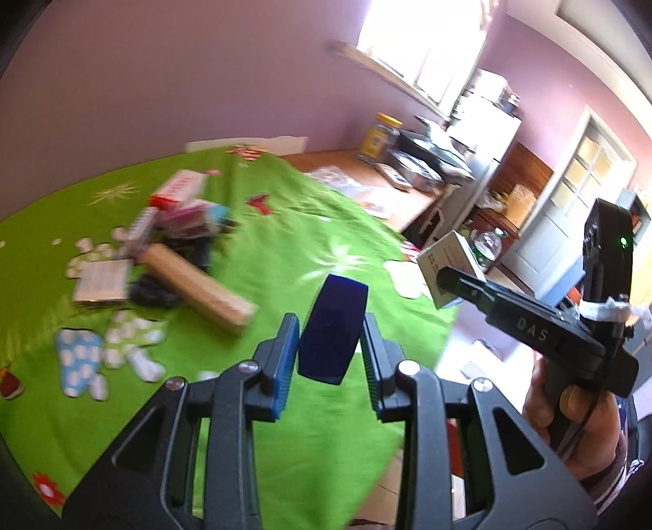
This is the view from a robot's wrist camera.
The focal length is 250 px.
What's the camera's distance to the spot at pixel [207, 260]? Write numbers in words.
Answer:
nineteen centimetres
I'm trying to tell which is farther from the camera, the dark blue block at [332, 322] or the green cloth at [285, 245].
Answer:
the green cloth
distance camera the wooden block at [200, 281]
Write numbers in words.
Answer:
sixteen centimetres
